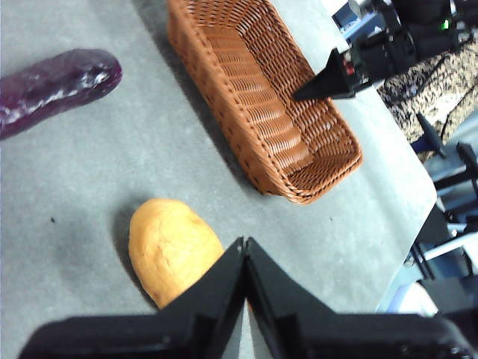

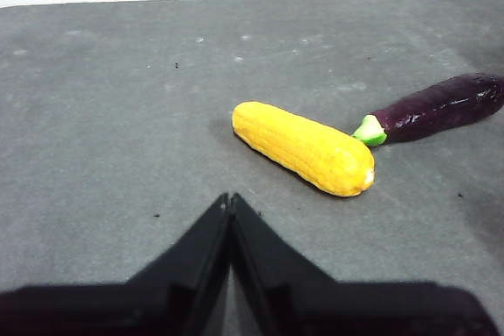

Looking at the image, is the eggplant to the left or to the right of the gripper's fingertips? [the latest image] Right
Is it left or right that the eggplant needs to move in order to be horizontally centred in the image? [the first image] Right
